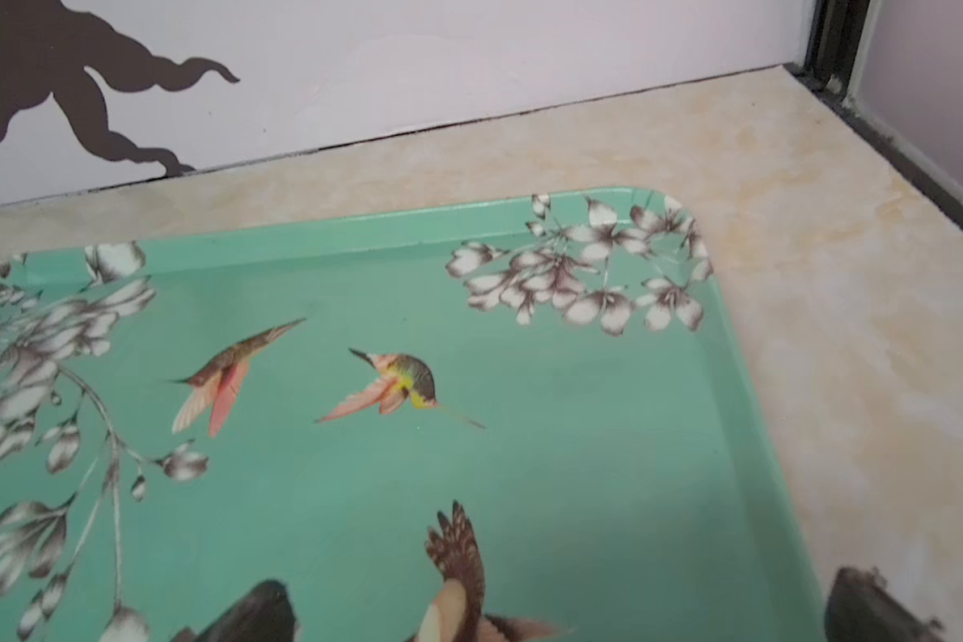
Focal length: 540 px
Along the approach vector, what's the offset from the TCP to the tray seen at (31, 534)?
Options: 9.3 centimetres | 5.2 centimetres | 2.9 centimetres
=> 9.3 centimetres
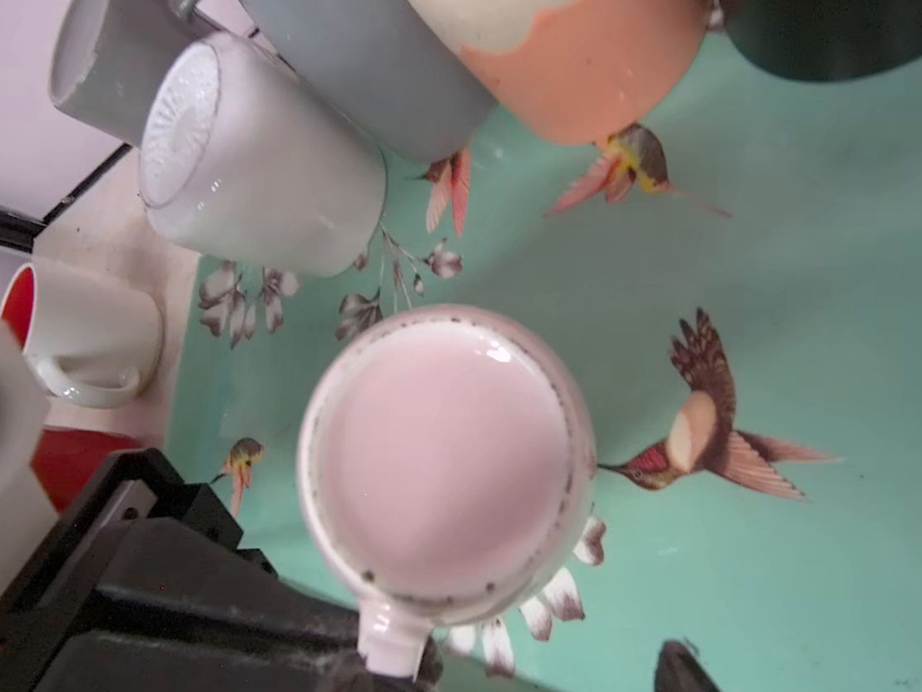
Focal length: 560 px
Along the approach vector, what's the offset from the TCP to the handle seen at (95, 396)?
Options: 26.8 centimetres | 55.2 centimetres
=> 26.8 centimetres
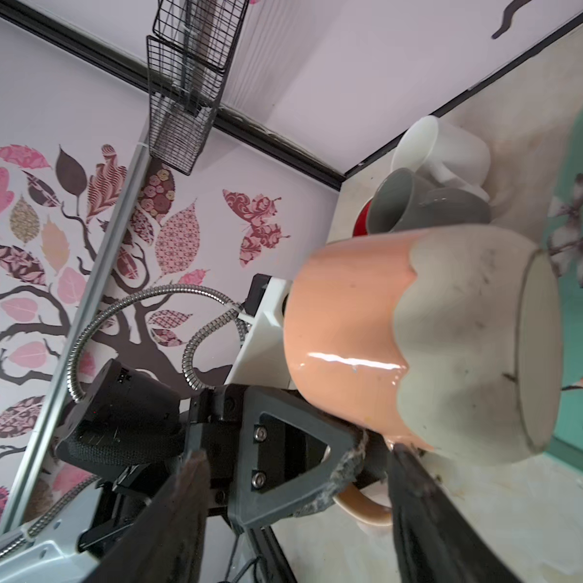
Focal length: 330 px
Along the approach vector, what's the offset from the TCP to the mug seen at (424, 324)? Use centimeters.
=> 2.6 centimetres.
